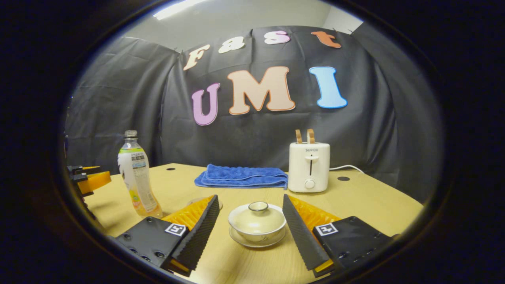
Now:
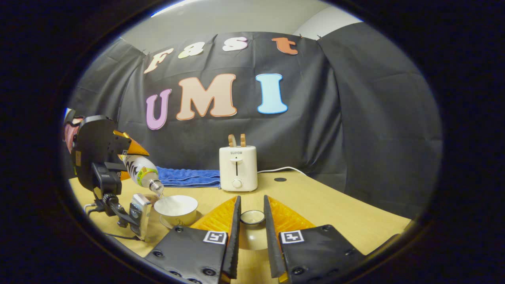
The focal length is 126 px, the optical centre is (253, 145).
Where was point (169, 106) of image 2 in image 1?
[219, 101]
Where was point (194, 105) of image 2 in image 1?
[248, 99]
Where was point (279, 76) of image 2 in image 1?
[332, 69]
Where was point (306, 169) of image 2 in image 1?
[365, 167]
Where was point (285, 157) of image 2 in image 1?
[346, 154]
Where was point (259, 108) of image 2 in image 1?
[319, 102]
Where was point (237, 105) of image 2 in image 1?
[294, 98]
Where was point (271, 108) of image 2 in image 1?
[331, 102]
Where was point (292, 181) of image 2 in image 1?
[355, 180]
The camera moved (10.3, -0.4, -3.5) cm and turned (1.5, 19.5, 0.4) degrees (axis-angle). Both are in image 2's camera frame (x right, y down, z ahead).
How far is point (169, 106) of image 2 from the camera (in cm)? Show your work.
Same point in image 1: (219, 101)
Lens distortion: too large to triangulate
Depth ≈ 67.0 cm
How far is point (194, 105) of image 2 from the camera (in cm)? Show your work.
Same point in image 1: (248, 99)
Lens distortion: too large to triangulate
Depth ≈ 67.3 cm
